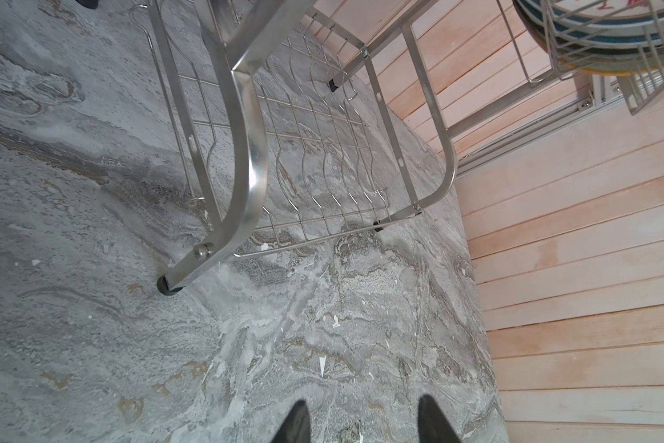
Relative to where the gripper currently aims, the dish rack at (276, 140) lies eleven centimetres left and three centimetres up.
